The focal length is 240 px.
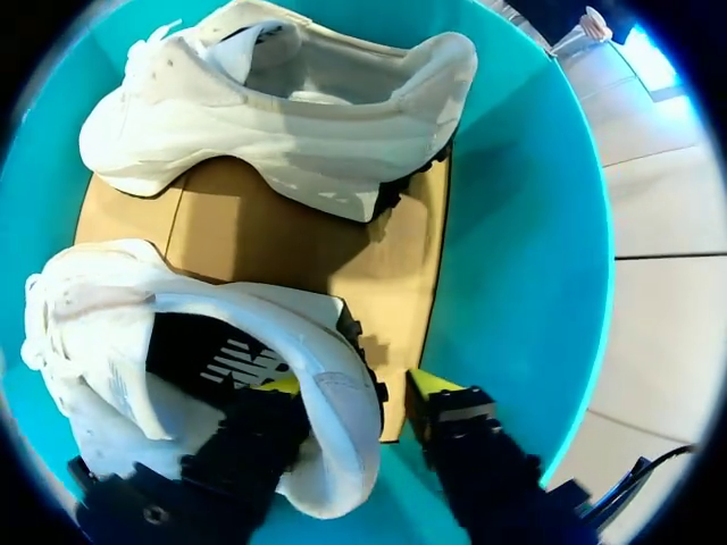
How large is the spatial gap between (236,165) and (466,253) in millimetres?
179

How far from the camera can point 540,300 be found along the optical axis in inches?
3.54

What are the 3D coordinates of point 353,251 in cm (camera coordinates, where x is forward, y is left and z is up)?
(16.9, 0.5, 1.9)

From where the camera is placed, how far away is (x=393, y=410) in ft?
0.57

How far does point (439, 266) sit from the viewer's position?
0.19 metres

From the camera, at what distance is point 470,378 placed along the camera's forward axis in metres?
0.12

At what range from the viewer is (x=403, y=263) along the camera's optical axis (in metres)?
0.18

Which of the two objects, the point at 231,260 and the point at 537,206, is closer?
the point at 537,206

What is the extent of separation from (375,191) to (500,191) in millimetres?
81

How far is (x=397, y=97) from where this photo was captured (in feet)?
0.23

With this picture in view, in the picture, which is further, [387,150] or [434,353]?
[434,353]

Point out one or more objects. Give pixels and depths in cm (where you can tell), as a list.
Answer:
- dark insole [216, 357]: 10.8 cm
- white lace-up sneaker [147, 341]

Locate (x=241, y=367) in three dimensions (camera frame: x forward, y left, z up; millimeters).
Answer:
(111, 64, -48)

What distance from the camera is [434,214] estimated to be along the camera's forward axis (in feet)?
0.61

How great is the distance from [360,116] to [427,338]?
0.521 feet

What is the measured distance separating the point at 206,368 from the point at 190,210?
0.11m

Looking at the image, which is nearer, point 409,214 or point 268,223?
point 268,223

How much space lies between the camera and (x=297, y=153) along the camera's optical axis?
9.9 centimetres
